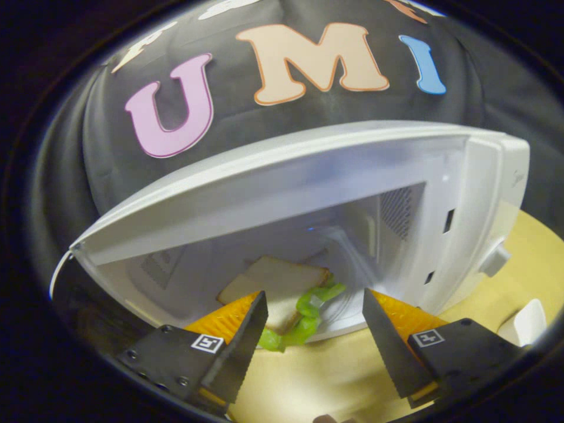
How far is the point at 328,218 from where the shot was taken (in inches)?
14.94

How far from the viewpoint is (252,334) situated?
0.095m

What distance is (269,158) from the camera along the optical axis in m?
0.084

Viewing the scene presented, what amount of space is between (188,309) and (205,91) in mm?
504

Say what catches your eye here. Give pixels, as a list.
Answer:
- knob [496,259]

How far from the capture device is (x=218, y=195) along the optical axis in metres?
0.088

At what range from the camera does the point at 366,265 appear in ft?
0.806

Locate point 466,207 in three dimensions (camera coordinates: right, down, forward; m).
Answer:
(0.129, -0.005, 0.086)

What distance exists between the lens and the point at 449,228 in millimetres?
105

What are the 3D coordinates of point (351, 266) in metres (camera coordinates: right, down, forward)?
(0.101, 0.093, 0.256)

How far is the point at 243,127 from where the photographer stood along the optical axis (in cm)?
40.4

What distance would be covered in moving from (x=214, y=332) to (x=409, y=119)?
0.638 metres

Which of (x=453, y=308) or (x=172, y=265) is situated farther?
(x=172, y=265)

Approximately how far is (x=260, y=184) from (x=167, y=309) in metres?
0.220

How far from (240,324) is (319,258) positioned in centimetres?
21.7

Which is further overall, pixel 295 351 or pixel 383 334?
pixel 295 351

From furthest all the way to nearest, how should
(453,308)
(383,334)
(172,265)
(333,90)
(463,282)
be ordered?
(333,90), (172,265), (453,308), (463,282), (383,334)

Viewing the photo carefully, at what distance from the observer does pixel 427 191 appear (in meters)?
0.093
